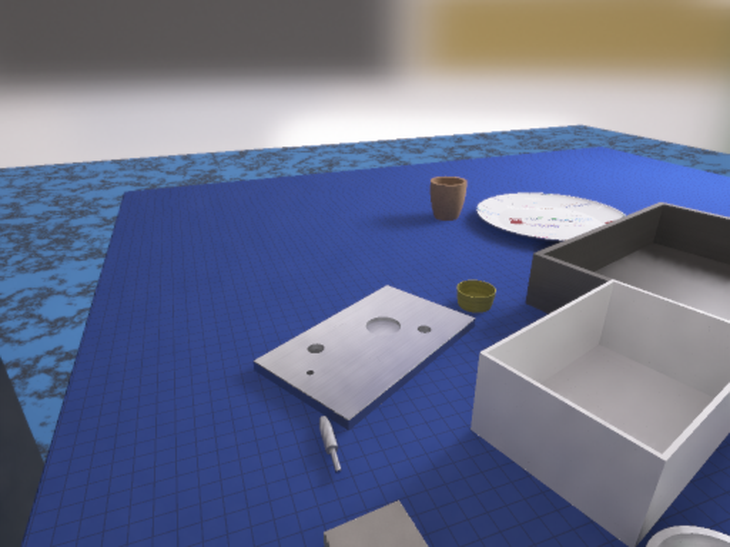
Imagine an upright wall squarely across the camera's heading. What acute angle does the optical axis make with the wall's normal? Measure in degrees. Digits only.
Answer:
26
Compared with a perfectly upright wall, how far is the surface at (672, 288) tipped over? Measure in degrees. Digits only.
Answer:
90
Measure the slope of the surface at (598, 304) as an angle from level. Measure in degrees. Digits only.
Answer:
90
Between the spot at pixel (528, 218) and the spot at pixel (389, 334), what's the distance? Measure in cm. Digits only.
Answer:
37
